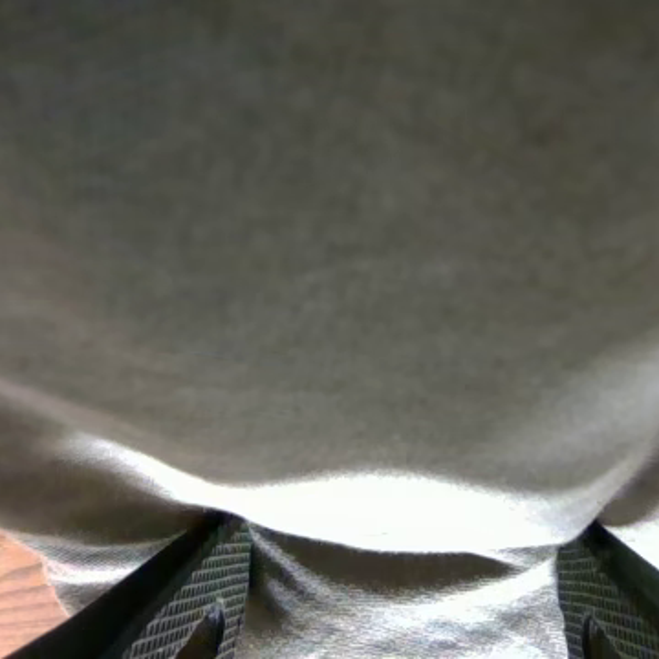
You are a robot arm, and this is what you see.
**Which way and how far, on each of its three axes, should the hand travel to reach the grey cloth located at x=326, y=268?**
left 0.009 m / up 0.047 m / back 0.002 m

